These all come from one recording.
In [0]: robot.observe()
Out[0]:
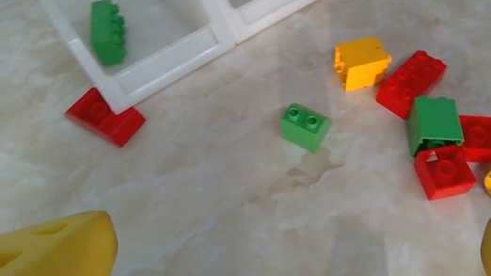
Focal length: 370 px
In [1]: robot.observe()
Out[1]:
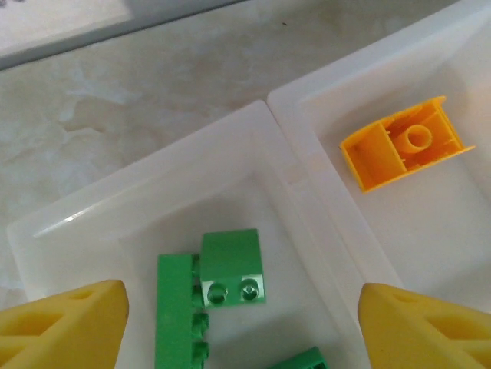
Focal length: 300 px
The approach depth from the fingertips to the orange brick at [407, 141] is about 0.080 m.
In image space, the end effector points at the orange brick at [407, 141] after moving up.
